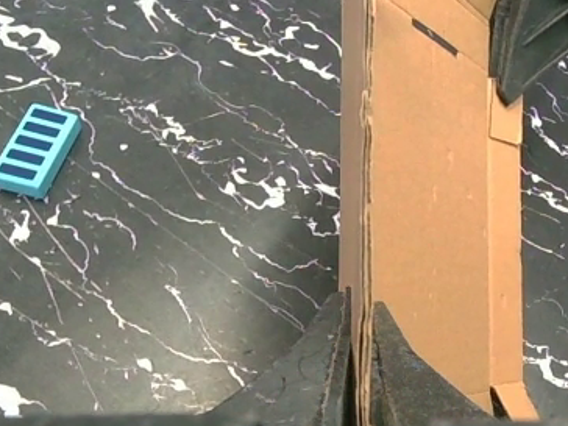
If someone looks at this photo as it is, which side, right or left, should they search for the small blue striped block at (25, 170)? left
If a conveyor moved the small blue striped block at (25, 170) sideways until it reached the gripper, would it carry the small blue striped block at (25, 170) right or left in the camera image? right
